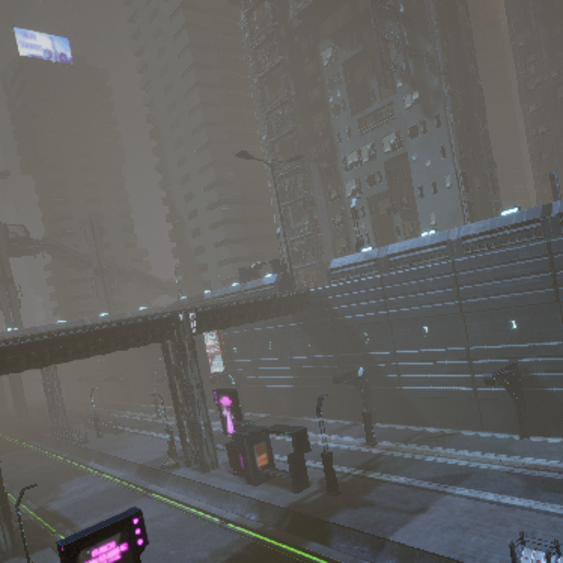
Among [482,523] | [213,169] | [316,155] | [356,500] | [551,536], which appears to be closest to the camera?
[551,536]

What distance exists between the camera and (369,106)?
182 feet

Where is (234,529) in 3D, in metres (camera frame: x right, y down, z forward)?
(-2.71, 14.14, 26.18)

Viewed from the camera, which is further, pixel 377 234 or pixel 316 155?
pixel 316 155

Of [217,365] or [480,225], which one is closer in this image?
[480,225]

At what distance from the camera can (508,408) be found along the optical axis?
31.2m

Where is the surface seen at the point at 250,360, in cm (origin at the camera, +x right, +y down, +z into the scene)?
(-331, 855, 5065)

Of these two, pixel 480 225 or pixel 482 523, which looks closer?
pixel 482 523

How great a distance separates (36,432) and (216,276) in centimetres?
3464

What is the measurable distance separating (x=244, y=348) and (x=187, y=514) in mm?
23035

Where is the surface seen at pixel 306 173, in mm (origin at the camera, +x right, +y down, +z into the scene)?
(2944, -12732, 59680)

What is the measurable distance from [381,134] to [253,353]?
2683 centimetres

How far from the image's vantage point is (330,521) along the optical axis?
2325 cm

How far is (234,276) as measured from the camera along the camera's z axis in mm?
74752

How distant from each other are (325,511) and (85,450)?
34.6 meters

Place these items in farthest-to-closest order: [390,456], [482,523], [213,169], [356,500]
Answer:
[213,169]
[390,456]
[356,500]
[482,523]

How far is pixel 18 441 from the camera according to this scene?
64.4 metres

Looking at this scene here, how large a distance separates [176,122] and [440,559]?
7697cm

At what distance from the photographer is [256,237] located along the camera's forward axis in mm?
80573

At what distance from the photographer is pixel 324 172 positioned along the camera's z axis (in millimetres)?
59515

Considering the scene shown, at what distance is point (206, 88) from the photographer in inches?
3106

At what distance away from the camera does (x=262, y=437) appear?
30.7 meters

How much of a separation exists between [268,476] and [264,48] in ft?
179
